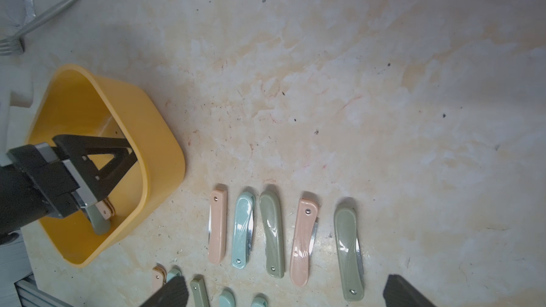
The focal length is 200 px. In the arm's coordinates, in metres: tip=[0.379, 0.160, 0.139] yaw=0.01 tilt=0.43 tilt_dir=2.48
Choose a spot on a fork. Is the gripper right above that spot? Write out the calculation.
Fork: pixel (55, 9)
Spot straight below the gripper: (331, 190)
Gap right in the picture ≈ -0.384 m
Gap up in the picture ≈ 0.205 m
Picture right, in the arm's axes = (cos(yaw), sin(yaw)) = (cos(0.01), sin(0.01)) = (1.000, 0.010)
Picture up, in the arm's axes = (-sin(yaw), cos(yaw)) = (-0.010, 1.000)
Move = gap right × picture right + gap up × picture up = -0.384 × (1.000, 0.010) + 0.205 × (-0.010, 1.000) = (-0.386, 0.201) m
Goal = tip + move = (0.379, 0.160) + (-0.386, 0.201) = (-0.007, 0.361) m
Distance to move = √((-0.386)² + 0.201²) = 0.435 m
Lined up (within 0.02 m)? 0.435 ≥ 0.02, so no
